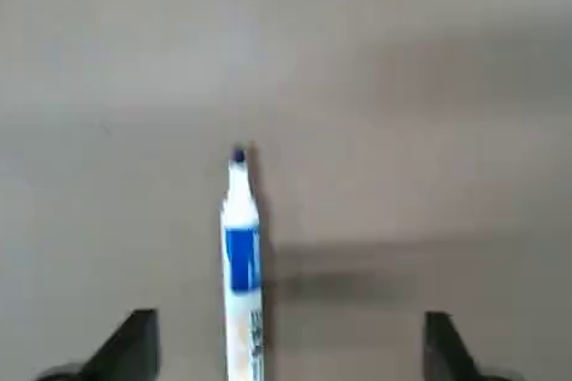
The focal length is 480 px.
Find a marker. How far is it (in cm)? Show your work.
Location: (241, 269)
Endpoints: (223, 301), (260, 300)
Span in the image = √((260 - 223)² + (301 - 300)²) = 37 px
Real span ≈ 1.5 cm
Distance from the camera = focal length · real span / span in the image = 480 · 1.5 / 37 = 19.5 cm
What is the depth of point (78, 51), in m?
0.194
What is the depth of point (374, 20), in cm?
17.4
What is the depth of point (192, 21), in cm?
18.4
